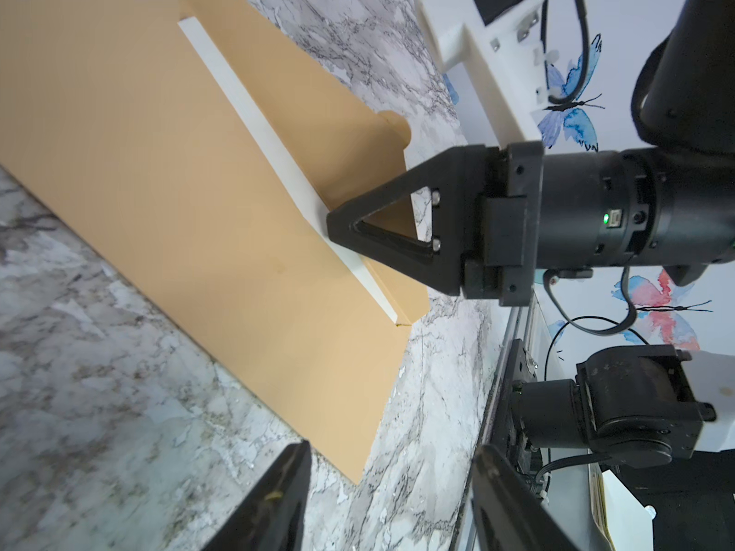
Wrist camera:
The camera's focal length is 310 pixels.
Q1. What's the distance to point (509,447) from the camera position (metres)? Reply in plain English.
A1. From the lens, point (509,447) is about 0.29 metres away.

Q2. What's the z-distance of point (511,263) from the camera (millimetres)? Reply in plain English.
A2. In camera coordinates, point (511,263) has a depth of 115 millimetres.

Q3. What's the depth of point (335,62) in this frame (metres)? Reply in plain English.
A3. Seen from the camera, point (335,62) lies at a depth of 0.25 metres.

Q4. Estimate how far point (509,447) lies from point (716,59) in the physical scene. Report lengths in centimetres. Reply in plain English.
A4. From point (716,59) to point (509,447) it is 30 centimetres.

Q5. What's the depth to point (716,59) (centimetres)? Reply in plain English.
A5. From where the picture was taken, point (716,59) is about 9 centimetres away.

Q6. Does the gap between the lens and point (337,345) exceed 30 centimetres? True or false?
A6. false

